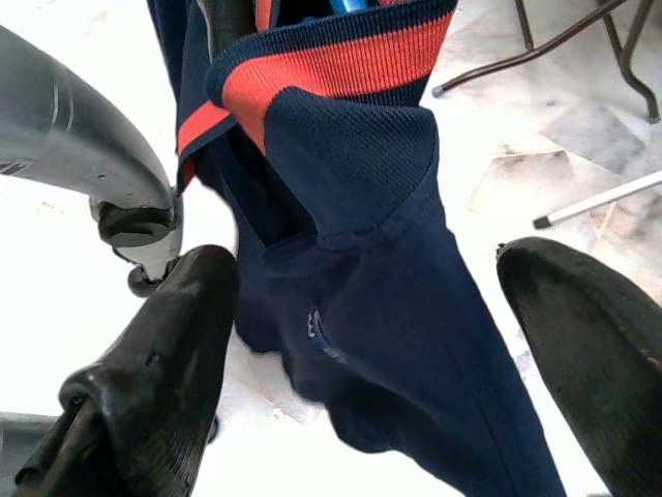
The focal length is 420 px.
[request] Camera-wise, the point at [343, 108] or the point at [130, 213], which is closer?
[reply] point at [343, 108]
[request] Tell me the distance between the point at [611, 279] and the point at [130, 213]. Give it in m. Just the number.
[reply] 0.431
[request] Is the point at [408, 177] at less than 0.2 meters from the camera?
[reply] yes
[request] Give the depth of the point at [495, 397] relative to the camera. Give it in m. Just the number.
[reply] 0.110
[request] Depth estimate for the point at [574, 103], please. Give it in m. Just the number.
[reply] 1.104
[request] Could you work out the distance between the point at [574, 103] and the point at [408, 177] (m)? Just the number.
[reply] 1.247
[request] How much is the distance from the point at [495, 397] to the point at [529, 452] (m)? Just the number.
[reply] 0.019
